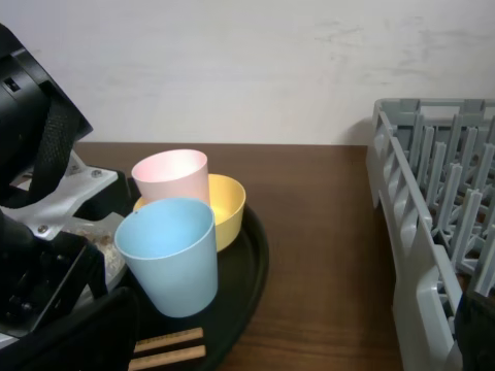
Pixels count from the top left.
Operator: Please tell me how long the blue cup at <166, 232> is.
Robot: 0.100 metres
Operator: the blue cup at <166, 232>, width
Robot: 0.065 metres
